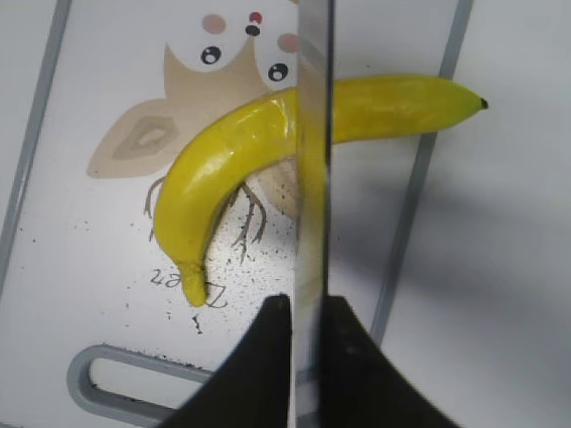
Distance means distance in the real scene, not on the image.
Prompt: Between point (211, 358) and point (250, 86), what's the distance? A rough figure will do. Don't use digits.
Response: Fifteen centimetres

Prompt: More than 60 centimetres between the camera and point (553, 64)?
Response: No

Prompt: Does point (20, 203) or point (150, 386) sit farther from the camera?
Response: Point (20, 203)

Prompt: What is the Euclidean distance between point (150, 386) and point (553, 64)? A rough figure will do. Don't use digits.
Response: Twenty-seven centimetres

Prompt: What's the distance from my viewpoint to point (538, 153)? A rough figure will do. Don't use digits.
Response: Twenty-seven centimetres

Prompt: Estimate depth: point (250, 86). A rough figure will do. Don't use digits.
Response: Twenty-seven centimetres

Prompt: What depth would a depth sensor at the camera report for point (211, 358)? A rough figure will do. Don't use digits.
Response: Twenty-eight centimetres

